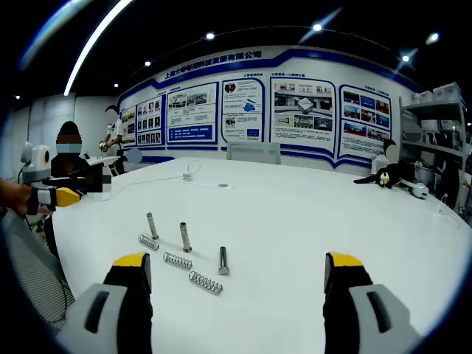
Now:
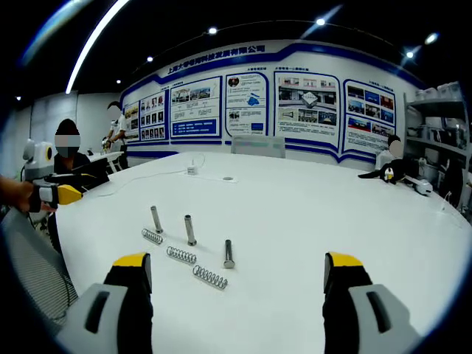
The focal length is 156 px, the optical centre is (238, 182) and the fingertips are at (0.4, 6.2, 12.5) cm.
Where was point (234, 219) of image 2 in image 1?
[229, 225]
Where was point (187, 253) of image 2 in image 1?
[183, 259]
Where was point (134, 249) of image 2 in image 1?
[133, 251]
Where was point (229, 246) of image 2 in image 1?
[224, 253]
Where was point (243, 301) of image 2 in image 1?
[239, 305]
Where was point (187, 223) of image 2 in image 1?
[182, 230]
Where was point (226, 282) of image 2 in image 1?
[221, 288]
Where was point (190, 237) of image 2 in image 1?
[186, 244]
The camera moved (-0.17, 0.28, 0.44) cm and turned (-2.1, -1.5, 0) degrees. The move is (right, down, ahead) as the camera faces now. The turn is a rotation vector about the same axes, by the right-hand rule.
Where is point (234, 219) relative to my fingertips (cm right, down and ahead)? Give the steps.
Same point in image 1: (229, 225)
Lens distortion: small
Without the rotation = (229, 225) rotated by (2.1, 1.5, 0) degrees = (233, 219)
Shift in x = 233 − 234 = -1 px, too small to triangulate
Estimated depth ≈ 34.4 cm
Right of the camera = (x − centre x) × depth / focal length = (234 − 238) × 34.4 / 156 = -0.9 cm
Down from the camera = (y − centre y) × depth / focal length = (219 − 182) × 34.4 / 156 = 8.2 cm
Offset = (right, down, depth) − fingertips = (-0.9, 8.2, 34.4) − (0.4, 6.2, 12.5) = (-1.3, 2.0, 21.9) cm
Between the fingers? no
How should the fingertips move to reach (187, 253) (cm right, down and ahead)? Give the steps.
Same point in image 1: (183, 259)
Lens distortion: too large to triangulate
Estimated depth ≈ 22.0 cm
Right of the camera ≈ -8.1 cm
Down from the camera ≈ 11.3 cm
Offset = (right, down, depth) − fingertips = (-8.1, 11.3, 22.0) − (0.4, 6.2, 12.5) = (-8.5, 5.1, 9.5) cm
Between the fingers? no
